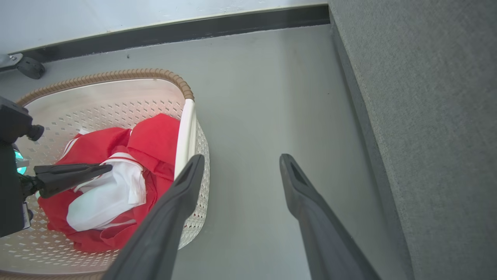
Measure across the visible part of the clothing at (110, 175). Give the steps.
Actual size ≈ 21.6 cm
Opposite edges: (67, 237), (153, 117)
Size in pixels = √((153 - 67)² + (237 - 117)²) = 148 px
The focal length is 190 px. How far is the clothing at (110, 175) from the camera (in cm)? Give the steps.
Depth = focal length × actual size / size in pixels = 190 × 21.6 / 148 = 27.7 cm
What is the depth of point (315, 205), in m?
0.077
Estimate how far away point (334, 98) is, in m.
0.353
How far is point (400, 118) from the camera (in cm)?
16.2
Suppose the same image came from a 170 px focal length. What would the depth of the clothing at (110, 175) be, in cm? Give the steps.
Depth = focal length × actual size / size in pixels = 170 × 21.6 / 148 = 24.8 cm
